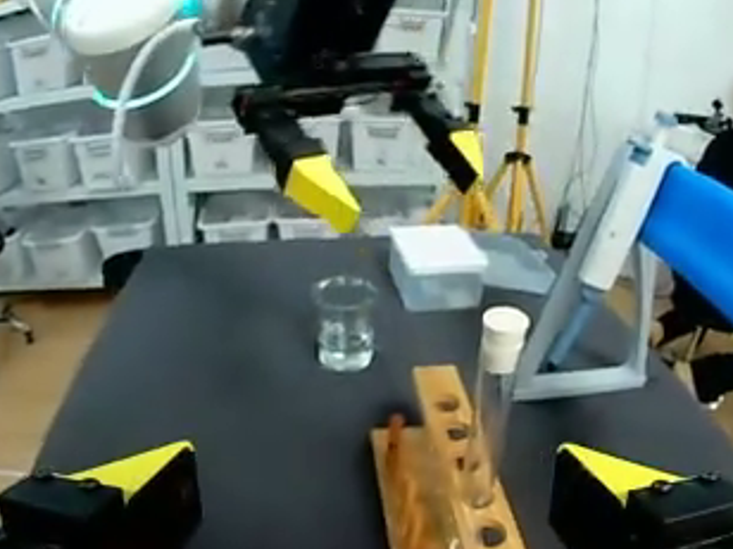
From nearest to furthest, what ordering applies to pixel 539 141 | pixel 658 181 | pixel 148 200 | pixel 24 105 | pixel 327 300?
1. pixel 658 181
2. pixel 327 300
3. pixel 24 105
4. pixel 148 200
5. pixel 539 141

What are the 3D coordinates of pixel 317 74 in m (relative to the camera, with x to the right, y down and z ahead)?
(-0.030, -0.122, 0.291)

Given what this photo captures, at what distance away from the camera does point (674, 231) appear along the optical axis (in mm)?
310

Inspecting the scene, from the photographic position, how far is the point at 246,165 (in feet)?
6.233

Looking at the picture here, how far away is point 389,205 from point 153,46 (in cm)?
200.5

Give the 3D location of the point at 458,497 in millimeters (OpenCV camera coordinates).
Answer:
(56, 138, 285)

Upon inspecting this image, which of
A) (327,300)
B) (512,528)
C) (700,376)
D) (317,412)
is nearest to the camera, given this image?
(512,528)

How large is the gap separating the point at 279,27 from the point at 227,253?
0.560 meters

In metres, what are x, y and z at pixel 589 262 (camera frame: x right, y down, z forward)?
(0.171, -0.009, 0.362)

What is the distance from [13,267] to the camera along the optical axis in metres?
1.917

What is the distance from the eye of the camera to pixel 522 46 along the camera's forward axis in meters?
2.223

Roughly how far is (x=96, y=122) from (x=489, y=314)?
2.249m

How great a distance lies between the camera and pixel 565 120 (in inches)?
96.42

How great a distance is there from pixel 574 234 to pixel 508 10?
4.309ft

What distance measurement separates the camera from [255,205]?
7.206 feet

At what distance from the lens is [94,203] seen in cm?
215.2

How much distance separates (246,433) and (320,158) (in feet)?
0.990

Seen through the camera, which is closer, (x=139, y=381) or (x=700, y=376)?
(x=139, y=381)

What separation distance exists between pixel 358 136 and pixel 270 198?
1.839 feet

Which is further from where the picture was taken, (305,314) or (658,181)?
(305,314)

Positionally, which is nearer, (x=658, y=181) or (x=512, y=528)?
(x=512, y=528)

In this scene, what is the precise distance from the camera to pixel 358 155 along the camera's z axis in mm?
1952

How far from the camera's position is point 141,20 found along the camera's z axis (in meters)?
0.313
